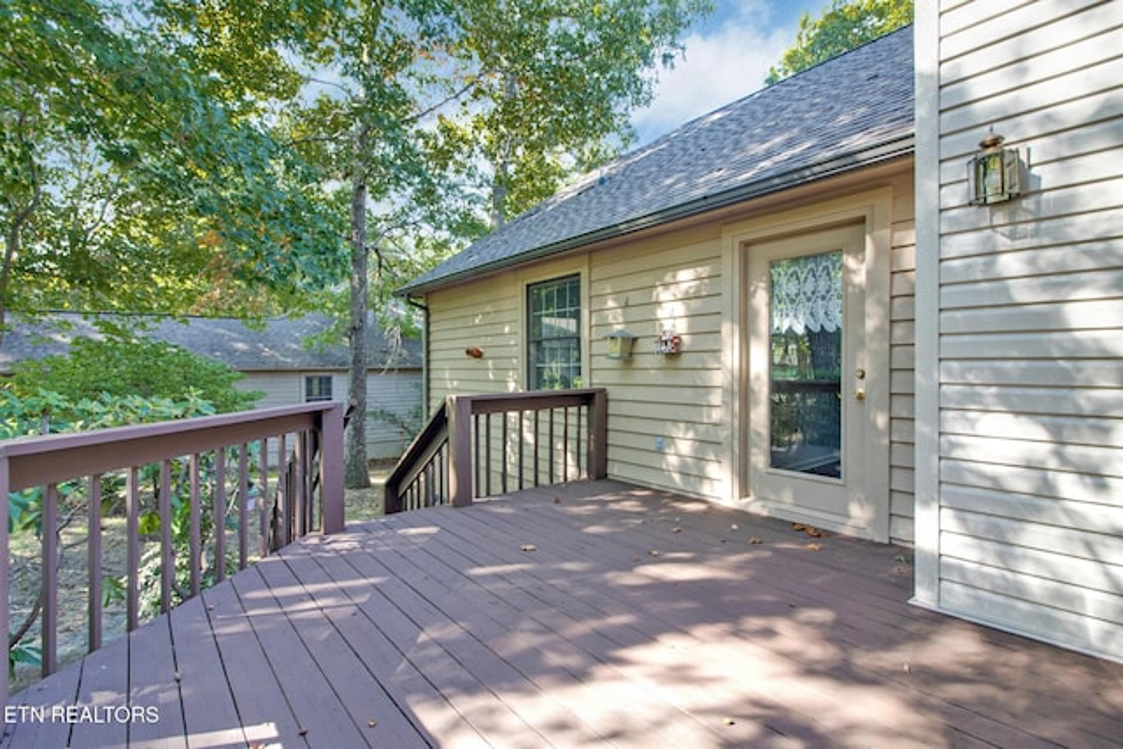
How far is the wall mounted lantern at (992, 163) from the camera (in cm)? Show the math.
Edges: (989, 129), (989, 205)
Real size ≈ 28.7 cm
Apparent size = 205 - 129 = 76 px
Focal length ≈ 560 px
Distance from the camera = focal length × real size / apparent size = 560 × 28.7 / 76 = 211.5 cm
